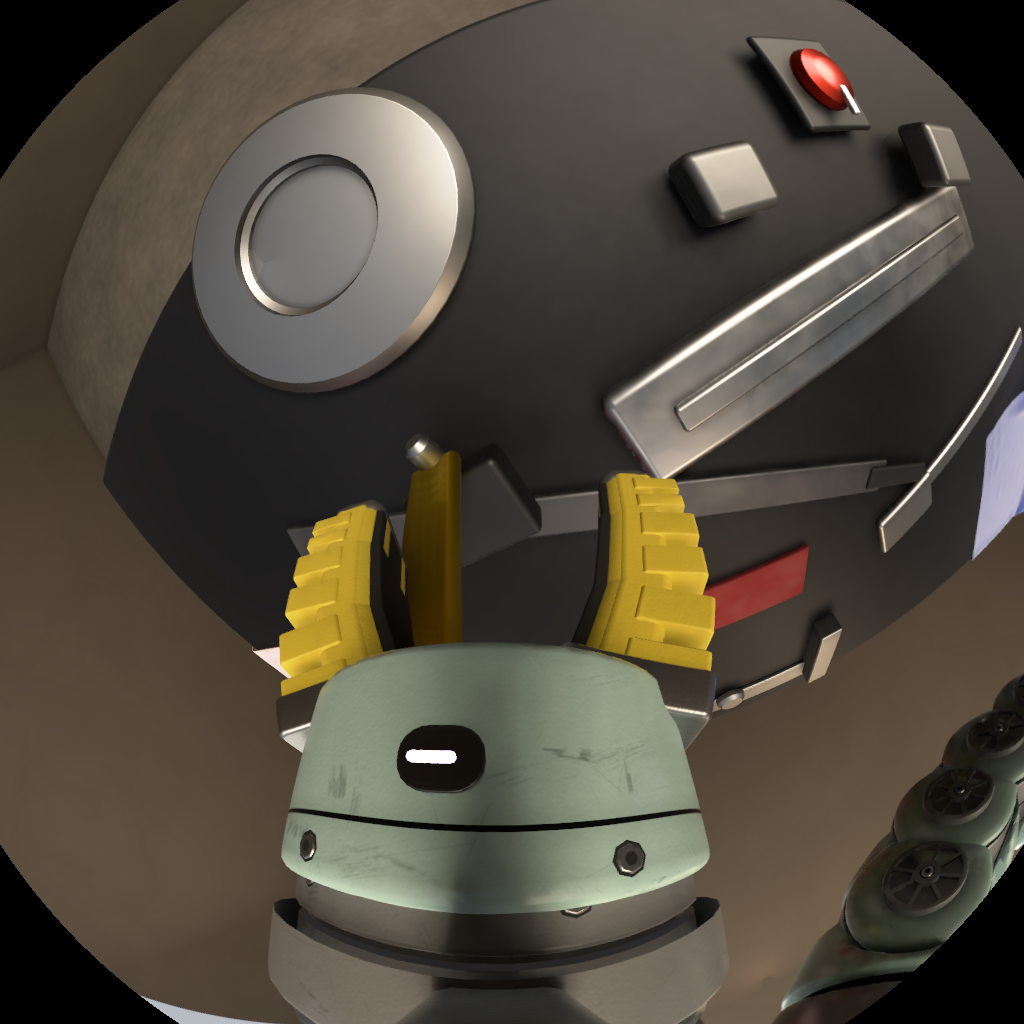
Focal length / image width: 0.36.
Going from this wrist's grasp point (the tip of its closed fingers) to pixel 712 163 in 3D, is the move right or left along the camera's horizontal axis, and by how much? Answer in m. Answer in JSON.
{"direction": "right", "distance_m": 0.120}

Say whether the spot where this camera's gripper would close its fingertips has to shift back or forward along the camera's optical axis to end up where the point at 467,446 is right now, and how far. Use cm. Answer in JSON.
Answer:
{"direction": "forward", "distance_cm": 15.1}

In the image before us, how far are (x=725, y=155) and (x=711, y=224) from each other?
5.0 cm

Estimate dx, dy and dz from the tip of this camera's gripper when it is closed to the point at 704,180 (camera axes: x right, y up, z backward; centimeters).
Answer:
(11.5, 19.7, -0.9)

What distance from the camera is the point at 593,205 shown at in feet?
0.56

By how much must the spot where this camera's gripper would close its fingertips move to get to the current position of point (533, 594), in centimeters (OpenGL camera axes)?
(2.6, -7.1, -23.4)

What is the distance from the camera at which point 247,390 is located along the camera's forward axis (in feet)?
0.79

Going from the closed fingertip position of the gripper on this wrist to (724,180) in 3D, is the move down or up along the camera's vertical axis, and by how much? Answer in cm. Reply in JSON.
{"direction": "up", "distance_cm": 20.0}

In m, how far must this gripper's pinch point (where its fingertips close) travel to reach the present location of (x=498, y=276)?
0.18

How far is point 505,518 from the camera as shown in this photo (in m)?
0.22

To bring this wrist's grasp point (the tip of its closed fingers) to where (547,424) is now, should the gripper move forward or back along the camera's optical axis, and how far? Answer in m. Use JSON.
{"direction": "forward", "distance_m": 0.139}

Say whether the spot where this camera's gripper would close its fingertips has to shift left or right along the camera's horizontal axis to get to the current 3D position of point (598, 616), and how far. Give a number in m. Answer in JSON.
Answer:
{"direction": "right", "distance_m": 0.023}

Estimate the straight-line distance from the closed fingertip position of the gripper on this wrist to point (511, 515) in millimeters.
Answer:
103

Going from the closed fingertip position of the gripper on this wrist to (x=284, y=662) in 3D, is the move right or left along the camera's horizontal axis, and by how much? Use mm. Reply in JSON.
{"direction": "left", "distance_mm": 43}

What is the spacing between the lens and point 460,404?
25.0 centimetres

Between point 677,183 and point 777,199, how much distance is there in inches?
2.57

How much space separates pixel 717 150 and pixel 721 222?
0.161 feet

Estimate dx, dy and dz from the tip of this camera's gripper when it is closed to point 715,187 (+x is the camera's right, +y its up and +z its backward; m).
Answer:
(0.122, 0.194, -0.010)

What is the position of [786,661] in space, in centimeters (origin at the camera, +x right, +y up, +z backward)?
(43.6, -23.8, -43.7)

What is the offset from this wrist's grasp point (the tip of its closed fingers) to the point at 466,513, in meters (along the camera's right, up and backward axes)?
(-0.022, 0.008, -0.103)
